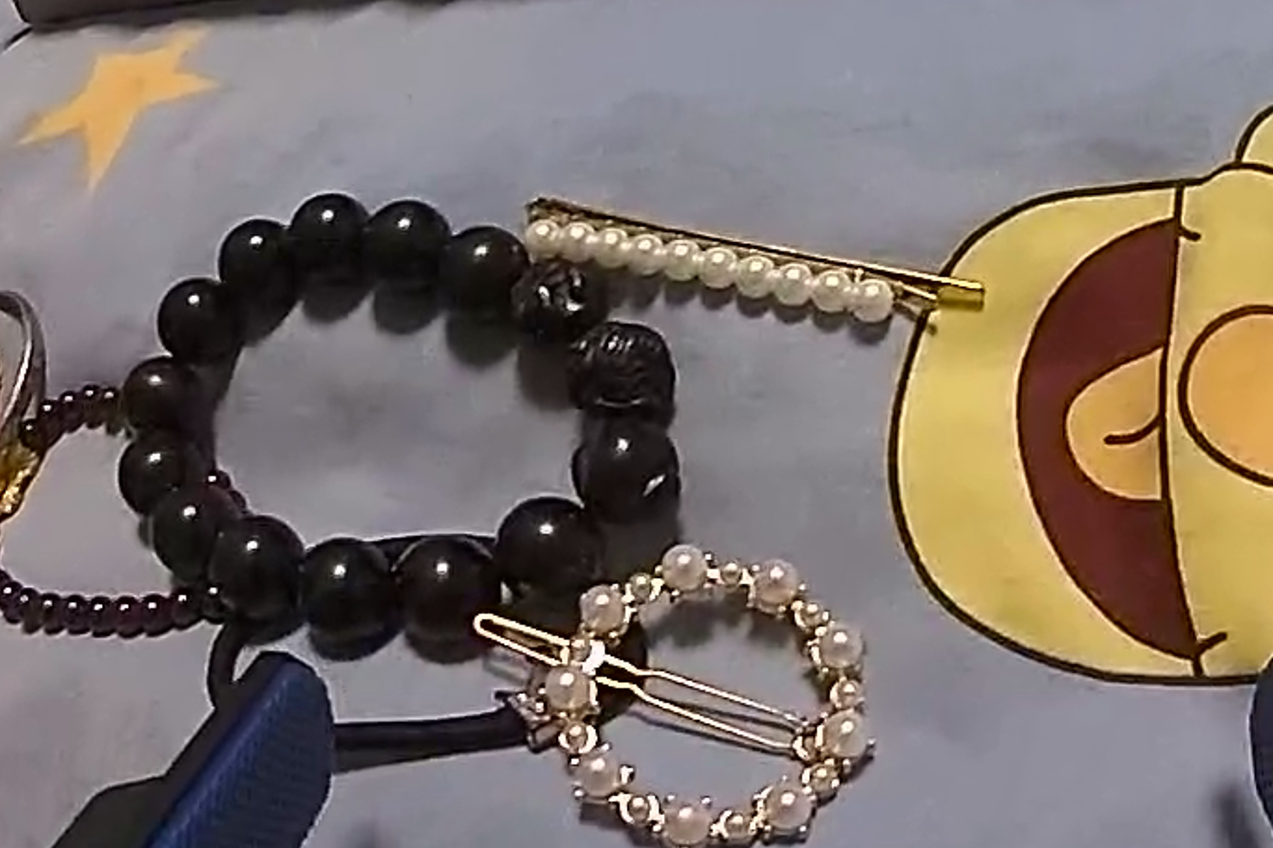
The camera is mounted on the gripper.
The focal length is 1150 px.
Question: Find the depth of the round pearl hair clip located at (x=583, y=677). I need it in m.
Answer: I'd say 0.14 m.

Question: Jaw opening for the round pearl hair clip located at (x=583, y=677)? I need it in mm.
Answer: Looks like 40 mm.

